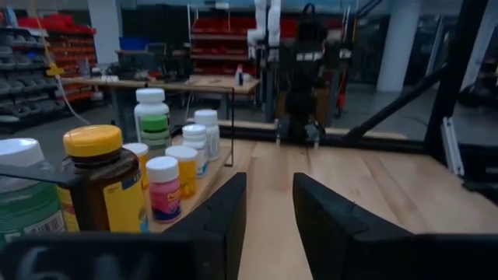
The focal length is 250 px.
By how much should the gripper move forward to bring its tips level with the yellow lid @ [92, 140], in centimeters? 10.6
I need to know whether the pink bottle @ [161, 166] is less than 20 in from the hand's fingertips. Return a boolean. true
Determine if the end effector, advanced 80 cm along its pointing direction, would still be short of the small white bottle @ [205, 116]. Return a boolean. false
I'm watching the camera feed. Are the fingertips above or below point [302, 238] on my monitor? above
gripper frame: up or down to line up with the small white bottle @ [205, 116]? down
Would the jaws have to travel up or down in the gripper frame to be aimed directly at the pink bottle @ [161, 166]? down
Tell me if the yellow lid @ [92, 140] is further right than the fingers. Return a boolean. false
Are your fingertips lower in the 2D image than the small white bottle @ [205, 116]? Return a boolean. true
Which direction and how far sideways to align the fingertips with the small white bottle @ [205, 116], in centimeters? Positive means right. -9.6
